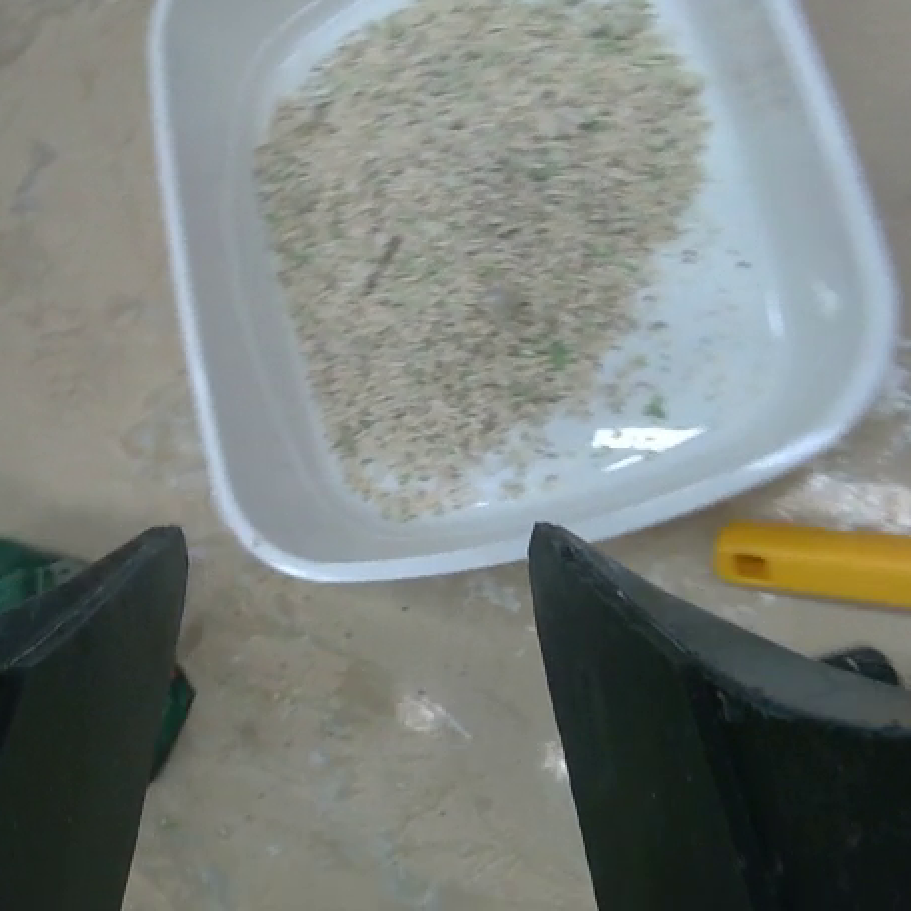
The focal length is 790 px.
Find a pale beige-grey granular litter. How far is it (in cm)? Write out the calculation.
Pixel: (476, 176)
Edge pixels: (286, 294), (702, 172)
Span in pixels = sqrt((702 - 286)^2 + (294 - 172)^2) = 434 px
True span: about 21.6 cm
Distance = focal length * true span / span in pixels = 790 * 21.6 / 434 = 39.3 cm
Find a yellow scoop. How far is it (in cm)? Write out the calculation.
Pixel: (850, 566)
Edge pixels: (848, 599), (853, 533)
Span in pixels = sqrt((853 - 848)^2 + (599 - 533)^2) = 66 px
True span: about 2.5 cm
Distance = focal length * true span / span in pixels = 790 * 2.5 / 66 = 29.9 cm
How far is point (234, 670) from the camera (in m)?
0.427
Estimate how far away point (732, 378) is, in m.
0.340
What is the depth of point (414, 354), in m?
0.394
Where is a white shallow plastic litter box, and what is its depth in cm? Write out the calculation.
Pixel: (778, 282)
Edge pixels: (174, 282), (865, 189)
Span in pixels = sqrt((865 - 174)^2 + (282 - 189)^2) = 697 px
True span: about 28.3 cm
Distance = focal length * true span / span in pixels = 790 * 28.3 / 697 = 32.1 cm
